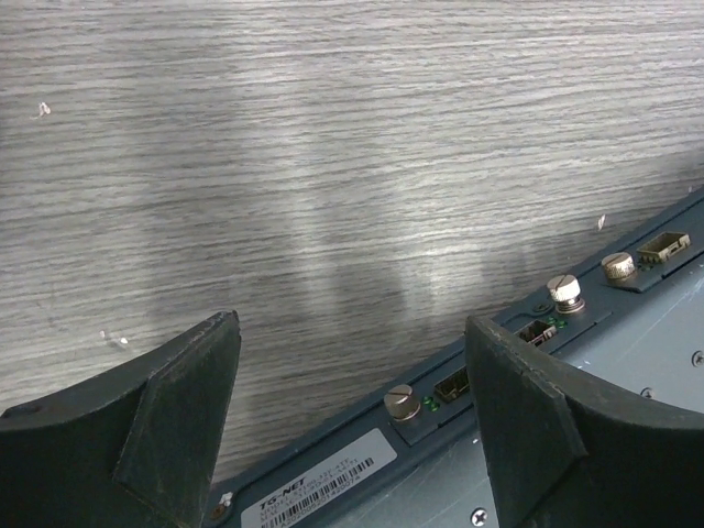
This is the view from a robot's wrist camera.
[request] Which is farther out, point (x=338, y=442) or point (x=503, y=397)?
[reply] point (x=338, y=442)
[request] Let me know the depth of point (x=307, y=172).
[reply] approx. 15.8 centimetres
[request] Which is the far one, point (x=30, y=99) or point (x=432, y=172)?
[reply] point (x=432, y=172)
[request] distance from camera to point (x=439, y=325)?
[reply] approx. 17.7 centimetres
